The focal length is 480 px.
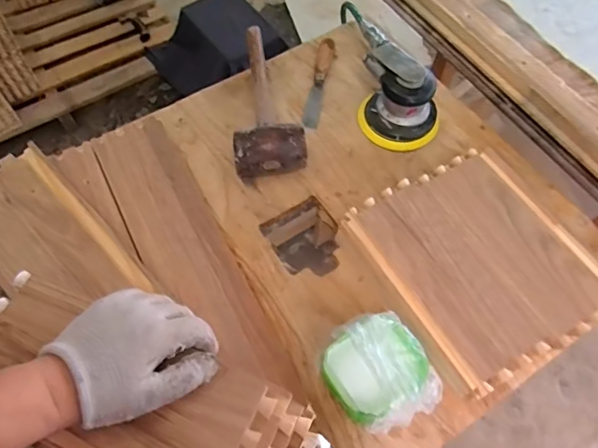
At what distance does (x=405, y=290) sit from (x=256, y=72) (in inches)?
15.67

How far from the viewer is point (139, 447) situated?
1.171 feet

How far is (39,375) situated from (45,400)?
0.059 ft

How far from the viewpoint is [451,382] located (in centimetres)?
51.4

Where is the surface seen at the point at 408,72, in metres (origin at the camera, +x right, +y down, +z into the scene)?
(0.142, -0.198, 0.623)

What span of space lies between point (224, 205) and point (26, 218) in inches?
9.18

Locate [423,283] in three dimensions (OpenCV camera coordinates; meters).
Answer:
(0.143, 0.069, 0.548)

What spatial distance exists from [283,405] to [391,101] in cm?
43.4

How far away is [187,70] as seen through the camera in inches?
63.09

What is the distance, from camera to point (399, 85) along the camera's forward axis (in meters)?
0.631

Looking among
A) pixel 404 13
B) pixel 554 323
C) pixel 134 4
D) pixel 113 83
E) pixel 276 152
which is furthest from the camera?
pixel 134 4

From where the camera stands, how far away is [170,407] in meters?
0.369

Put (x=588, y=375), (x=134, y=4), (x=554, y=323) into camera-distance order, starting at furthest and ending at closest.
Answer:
(x=134, y=4) → (x=588, y=375) → (x=554, y=323)

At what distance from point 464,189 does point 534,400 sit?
2.941 ft

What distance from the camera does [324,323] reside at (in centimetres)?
56.2

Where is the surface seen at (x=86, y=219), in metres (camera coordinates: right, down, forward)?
(-0.229, -0.005, 0.512)

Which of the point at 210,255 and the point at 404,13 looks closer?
the point at 210,255

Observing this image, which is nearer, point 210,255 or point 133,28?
point 210,255

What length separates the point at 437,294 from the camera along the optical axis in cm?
54.2

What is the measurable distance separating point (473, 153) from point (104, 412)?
52.0 cm

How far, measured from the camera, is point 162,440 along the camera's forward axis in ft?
1.179

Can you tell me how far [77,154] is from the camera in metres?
0.624

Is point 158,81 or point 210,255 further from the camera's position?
point 158,81
